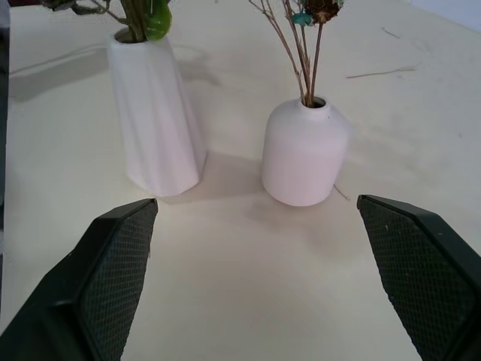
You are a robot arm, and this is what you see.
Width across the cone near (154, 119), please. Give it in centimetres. About 5.9 centimetres.
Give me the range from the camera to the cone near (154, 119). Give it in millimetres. Approximately 221 millimetres.
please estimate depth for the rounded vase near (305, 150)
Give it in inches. About 8.7 inches.
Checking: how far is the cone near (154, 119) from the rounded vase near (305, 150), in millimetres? approx 115 millimetres
